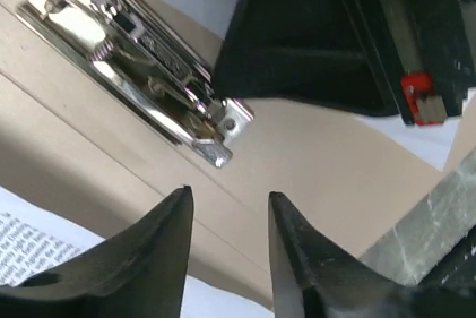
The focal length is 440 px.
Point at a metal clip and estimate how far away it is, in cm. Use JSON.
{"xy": [80, 7], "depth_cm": 16.6}
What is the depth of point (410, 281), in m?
0.268
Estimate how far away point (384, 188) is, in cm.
23.3
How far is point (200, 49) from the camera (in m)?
0.183
